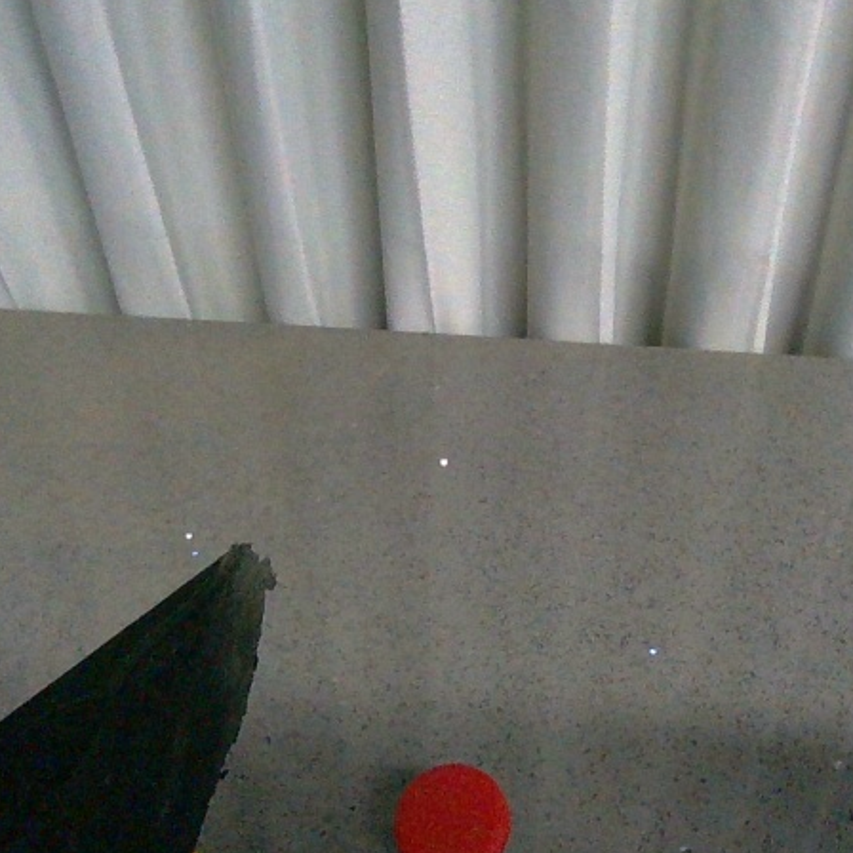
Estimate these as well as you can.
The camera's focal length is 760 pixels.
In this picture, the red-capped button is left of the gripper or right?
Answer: left
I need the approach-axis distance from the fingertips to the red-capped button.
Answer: 2.7 inches
